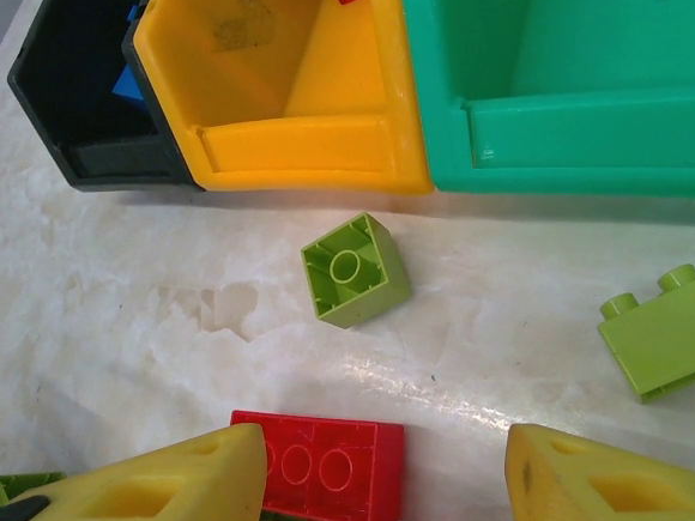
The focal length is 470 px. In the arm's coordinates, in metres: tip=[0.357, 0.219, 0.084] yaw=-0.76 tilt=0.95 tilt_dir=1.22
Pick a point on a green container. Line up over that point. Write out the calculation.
Green container: at (677, 43)
Going straight down, the gripper lands at: (494, 453)
Offset right in the picture: about 0.080 m
Offset up in the picture: about 0.131 m
Picture right, in the arm's axes = (cos(yaw), sin(yaw)) = (cos(-0.76), sin(-0.76)) = (0.725, -0.689)
Picture up, in the arm's axes = (-sin(yaw), cos(yaw)) = (0.689, 0.725)
Move = offset right * picture right + offset up * picture up = 0.080 * (0.725, -0.689) + 0.131 * (0.689, 0.725) = (0.148, 0.040) m
Goal = tip + move = (0.357, 0.219) + (0.148, 0.040) = (0.505, 0.259) m
Distance to move = sqrt(0.148^2 + 0.040^2) = 0.153 m
Lined up before moving (within 0.02 m)? 0.153 >= 0.02, so no
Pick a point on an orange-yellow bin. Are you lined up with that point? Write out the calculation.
Orange-yellow bin: at (283, 85)
Going straight down, the gripper lands at: (494, 453)
Offset right in the picture: about -0.089 m
Offset up in the picture: about 0.181 m
Picture right, in the arm's axes = (cos(yaw), sin(yaw)) = (cos(-0.76), sin(-0.76)) = (0.725, -0.689)
Picture up, in the arm's axes = (-sin(yaw), cos(yaw)) = (0.689, 0.725)
Move = offset right * picture right + offset up * picture up = -0.089 * (0.725, -0.689) + 0.181 * (0.689, 0.725) = (0.060, 0.193) m
Goal = tip + move = (0.357, 0.219) + (0.060, 0.193) = (0.417, 0.412) m
Distance to move = sqrt(0.060^2 + 0.193^2) = 0.202 m
Lined up (within 0.02 m)? 0.202 >= 0.02, so no
